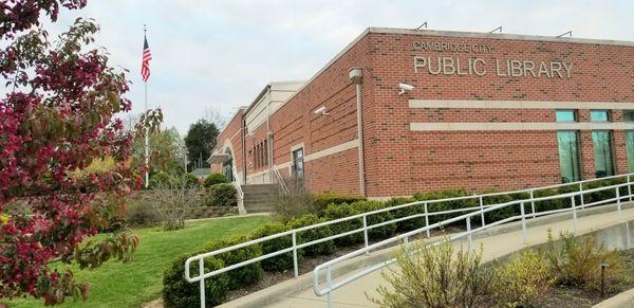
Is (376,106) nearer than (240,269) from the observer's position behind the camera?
No

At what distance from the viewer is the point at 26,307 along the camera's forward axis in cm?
841

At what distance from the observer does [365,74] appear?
15414 millimetres

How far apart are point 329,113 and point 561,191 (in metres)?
7.65

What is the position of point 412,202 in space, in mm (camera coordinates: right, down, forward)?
(2035, 1034, 11812)

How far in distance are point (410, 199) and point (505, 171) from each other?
448cm

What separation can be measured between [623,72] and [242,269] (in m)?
15.0

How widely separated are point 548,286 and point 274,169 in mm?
19867

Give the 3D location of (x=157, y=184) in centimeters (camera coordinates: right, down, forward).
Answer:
(-597, 115, 2084)

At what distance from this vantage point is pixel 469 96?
51.6 ft

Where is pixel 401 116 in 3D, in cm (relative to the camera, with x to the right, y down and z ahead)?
(229, -101, 1512)

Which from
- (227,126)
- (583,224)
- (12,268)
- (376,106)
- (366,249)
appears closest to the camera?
(12,268)

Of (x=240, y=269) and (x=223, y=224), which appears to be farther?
(x=223, y=224)

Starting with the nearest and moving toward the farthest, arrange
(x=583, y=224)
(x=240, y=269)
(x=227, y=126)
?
(x=240, y=269), (x=583, y=224), (x=227, y=126)

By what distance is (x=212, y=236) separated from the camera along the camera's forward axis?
14.0 m

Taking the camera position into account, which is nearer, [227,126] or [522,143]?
[522,143]

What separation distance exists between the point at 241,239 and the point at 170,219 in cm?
933

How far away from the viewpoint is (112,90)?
3.41m

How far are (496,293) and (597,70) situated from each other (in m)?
14.0

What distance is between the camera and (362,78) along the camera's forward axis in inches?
614

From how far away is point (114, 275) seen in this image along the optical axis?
10062 millimetres

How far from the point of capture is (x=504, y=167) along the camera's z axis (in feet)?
51.9

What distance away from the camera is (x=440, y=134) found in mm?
15414
